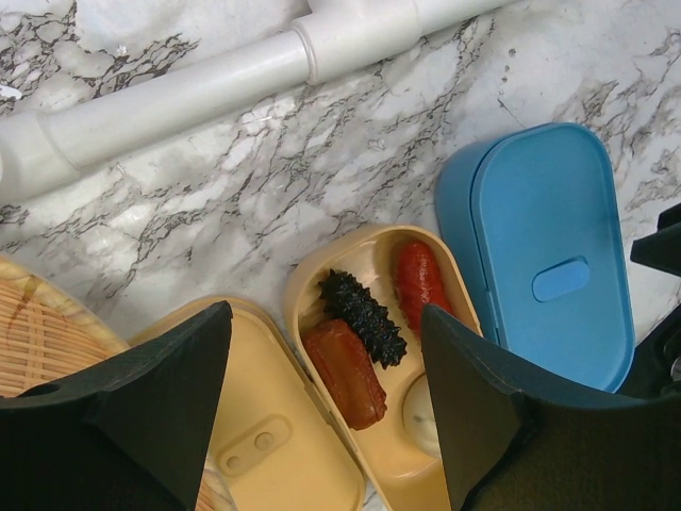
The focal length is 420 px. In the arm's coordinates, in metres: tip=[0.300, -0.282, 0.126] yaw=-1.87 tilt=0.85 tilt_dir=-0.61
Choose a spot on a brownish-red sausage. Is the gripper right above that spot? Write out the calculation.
Brownish-red sausage: pixel (346, 375)
Spot straight below the gripper: (272, 278)
Gap right in the image ≈ 0.040 m
Gap up in the image ≈ -0.057 m
Image right, in the arm's axes = (cos(yaw), sin(yaw)) = (cos(-1.87), sin(-1.87)) = (-0.295, -0.956)
Image up, in the arm's axes = (-sin(yaw), cos(yaw)) = (0.956, -0.295)
Move = gap right × image right + gap up × image up = 0.040 × (-0.295, -0.956) + (-0.057) × (0.956, -0.295) = (-0.066, -0.021) m
New position = tip + move = (0.300, -0.282) + (-0.066, -0.021) = (0.234, -0.303) m
Length of the move = √((-0.066)² + (-0.021)²) = 0.069 m
Lined up (within 0.02 m)? 0.069 ≥ 0.02, so no
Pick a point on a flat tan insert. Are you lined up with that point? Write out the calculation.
Flat tan insert: pixel (266, 426)
Spot straight below the gripper: (272, 278)
Gap right in the image ≈ -0.006 m
Gap up in the image ≈ -0.090 m
Image right, in the arm's axes = (cos(yaw), sin(yaw)) = (cos(-1.87), sin(-1.87)) = (-0.295, -0.956)
Image up, in the arm's axes = (-sin(yaw), cos(yaw)) = (0.956, -0.295)
Move = gap right × image right + gap up × image up = -0.006 × (-0.295, -0.956) + (-0.090) × (0.956, -0.295) = (-0.084, 0.032) m
New position = tip + move = (0.300, -0.282) + (-0.084, 0.032) = (0.216, -0.250) m
Length of the move = √((-0.084)² + 0.032²) = 0.090 m
Lined up (within 0.02 m)? 0.090 ≥ 0.02, so no
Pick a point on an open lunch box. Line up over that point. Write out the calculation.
Open lunch box: pixel (367, 253)
Spot straight below the gripper: (272, 278)
Gap right in the image ≈ 0.059 m
Gap up in the image ≈ 0.014 m
Image right, in the arm's axes = (cos(yaw), sin(yaw)) = (cos(-1.87), sin(-1.87)) = (-0.295, -0.956)
Image up, in the arm's axes = (-sin(yaw), cos(yaw)) = (0.956, -0.295)
Move = gap right × image right + gap up × image up = 0.059 × (-0.295, -0.956) + 0.014 × (0.956, -0.295) = (-0.004, -0.061) m
New position = tip + move = (0.300, -0.282) + (-0.004, -0.061) = (0.296, -0.343) m
Length of the move = √((-0.004)² + (-0.061)²) = 0.061 m
Lined up before the move (within 0.02 m)? 0.061 ≥ 0.02, so no
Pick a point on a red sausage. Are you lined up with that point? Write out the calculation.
Red sausage: pixel (420, 279)
Spot straight below the gripper: (272, 278)
Gap right in the image ≈ 0.083 m
Gap up in the image ≈ -0.001 m
Image right, in the arm's axes = (cos(yaw), sin(yaw)) = (cos(-1.87), sin(-1.87)) = (-0.295, -0.956)
Image up, in the arm's axes = (-sin(yaw), cos(yaw)) = (0.956, -0.295)
Move = gap right × image right + gap up × image up = 0.083 × (-0.295, -0.956) + (-0.001) × (0.956, -0.295) = (-0.025, -0.079) m
New position = tip + move = (0.300, -0.282) + (-0.025, -0.079) = (0.275, -0.361) m
Length of the move = √((-0.025)² + (-0.079)²) = 0.083 m
Lined up (within 0.02 m)? 0.083 ≥ 0.02, so no
